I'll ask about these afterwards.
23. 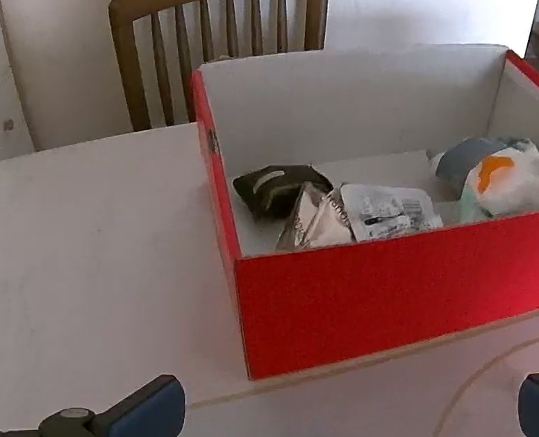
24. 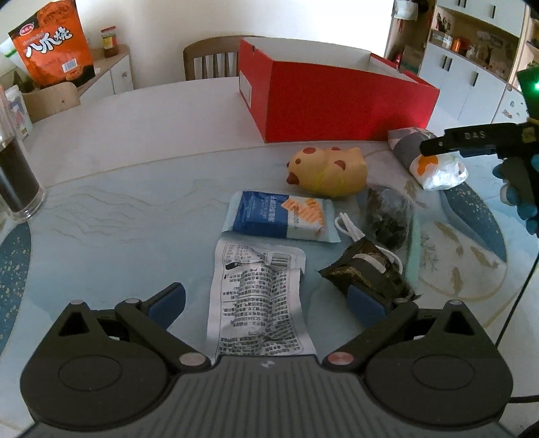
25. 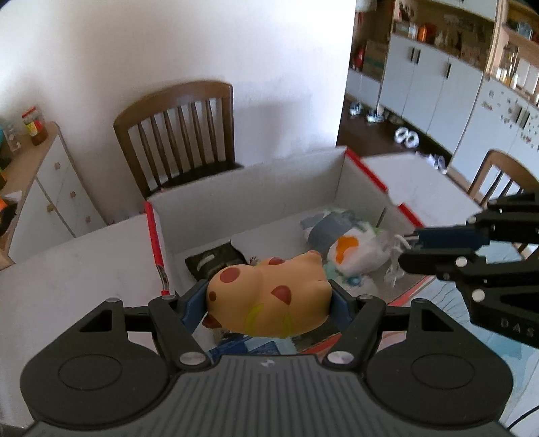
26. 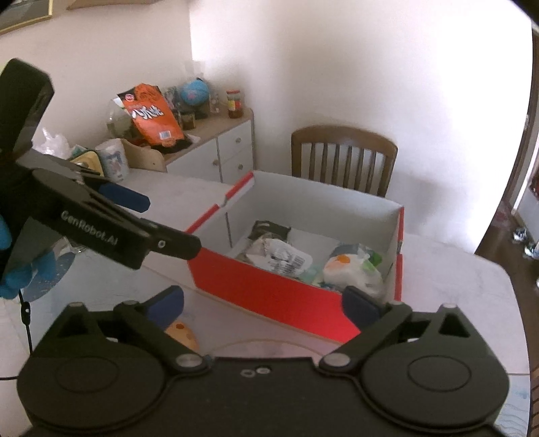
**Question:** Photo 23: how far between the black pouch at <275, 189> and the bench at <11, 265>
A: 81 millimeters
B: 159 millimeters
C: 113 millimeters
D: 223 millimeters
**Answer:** D

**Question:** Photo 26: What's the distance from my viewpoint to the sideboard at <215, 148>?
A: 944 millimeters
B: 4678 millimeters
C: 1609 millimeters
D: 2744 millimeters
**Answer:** A

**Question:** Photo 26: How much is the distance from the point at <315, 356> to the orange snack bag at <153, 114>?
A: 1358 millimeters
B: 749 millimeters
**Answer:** B

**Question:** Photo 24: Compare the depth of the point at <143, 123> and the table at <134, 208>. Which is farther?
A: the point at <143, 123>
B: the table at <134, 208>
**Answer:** A

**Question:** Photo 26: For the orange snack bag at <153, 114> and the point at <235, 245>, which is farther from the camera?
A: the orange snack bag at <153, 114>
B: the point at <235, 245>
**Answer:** A

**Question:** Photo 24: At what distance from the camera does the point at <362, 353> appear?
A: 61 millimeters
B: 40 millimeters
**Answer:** A

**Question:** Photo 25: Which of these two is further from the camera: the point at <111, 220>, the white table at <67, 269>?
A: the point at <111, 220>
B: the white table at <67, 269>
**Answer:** A

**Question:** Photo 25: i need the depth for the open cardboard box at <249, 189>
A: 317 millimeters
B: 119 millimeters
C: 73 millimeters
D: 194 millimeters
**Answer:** A

